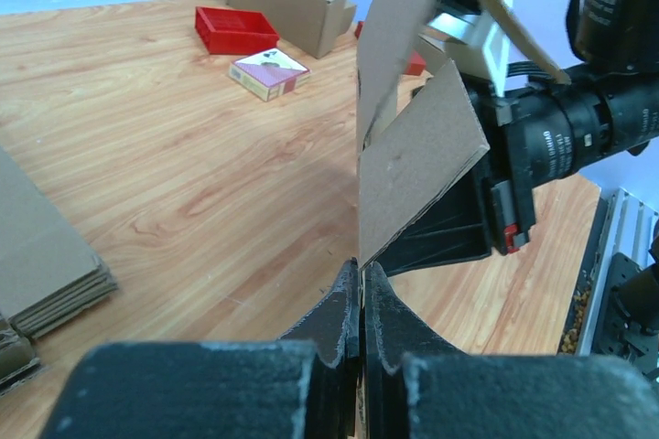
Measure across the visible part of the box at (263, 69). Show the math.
Physical size ~ 7.1 cm
Edge pixels: (247, 57), (293, 90)
Apparent size = sqrt((293 - 247)**2 + (90 - 57)**2) = 57 px
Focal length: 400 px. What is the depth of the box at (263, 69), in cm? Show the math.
Distance from the camera = focal length * physical size / apparent size = 400 * 7.1 / 57 = 49.8 cm
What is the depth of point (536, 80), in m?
0.228
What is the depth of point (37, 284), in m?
0.242
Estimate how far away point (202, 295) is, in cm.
31.4
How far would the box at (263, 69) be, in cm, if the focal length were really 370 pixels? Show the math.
Distance from the camera = focal length * physical size / apparent size = 370 * 7.1 / 57 = 46.1 cm
